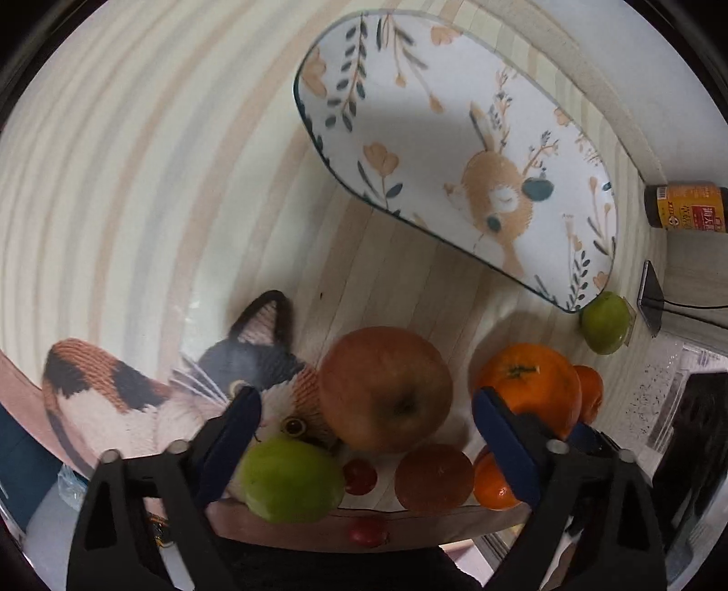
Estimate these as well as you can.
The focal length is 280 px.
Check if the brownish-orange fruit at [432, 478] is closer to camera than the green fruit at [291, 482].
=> nope
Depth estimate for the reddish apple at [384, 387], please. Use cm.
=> 10.9 cm
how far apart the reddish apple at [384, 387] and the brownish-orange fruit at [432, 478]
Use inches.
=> 3.4 in
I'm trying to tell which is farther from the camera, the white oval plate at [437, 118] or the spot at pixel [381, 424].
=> the white oval plate at [437, 118]
